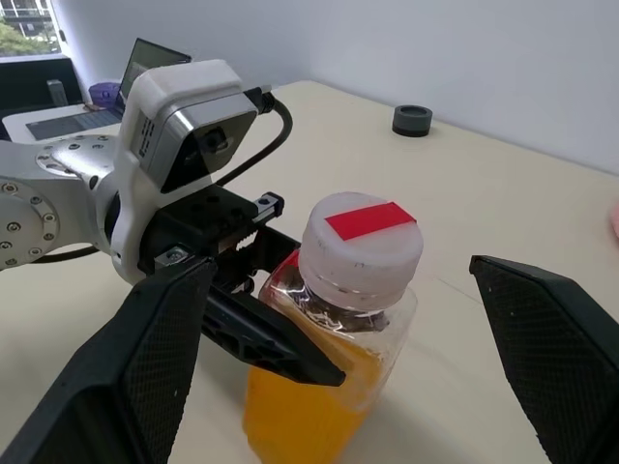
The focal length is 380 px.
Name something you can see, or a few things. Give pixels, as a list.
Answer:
- orange drink (319, 407)

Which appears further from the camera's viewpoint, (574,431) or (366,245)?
(366,245)

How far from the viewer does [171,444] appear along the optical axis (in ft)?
0.236

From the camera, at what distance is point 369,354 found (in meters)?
0.133

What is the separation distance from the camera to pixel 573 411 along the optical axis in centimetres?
6.5

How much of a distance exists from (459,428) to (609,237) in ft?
1.039

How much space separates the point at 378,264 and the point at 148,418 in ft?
0.242

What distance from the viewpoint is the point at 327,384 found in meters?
0.131

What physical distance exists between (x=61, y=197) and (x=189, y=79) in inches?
4.26

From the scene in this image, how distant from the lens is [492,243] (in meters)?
0.392

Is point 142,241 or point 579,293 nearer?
point 579,293

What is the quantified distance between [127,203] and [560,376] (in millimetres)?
167

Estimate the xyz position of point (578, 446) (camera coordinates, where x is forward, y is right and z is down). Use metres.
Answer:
(0.064, 0.046, 0.036)

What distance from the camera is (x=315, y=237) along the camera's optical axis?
12.4 centimetres

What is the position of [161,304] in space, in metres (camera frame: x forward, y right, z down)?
(0.070, -0.026, 0.014)

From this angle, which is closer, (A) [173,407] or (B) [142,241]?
(A) [173,407]

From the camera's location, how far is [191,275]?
8.5 cm

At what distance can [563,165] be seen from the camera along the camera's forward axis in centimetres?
55.0
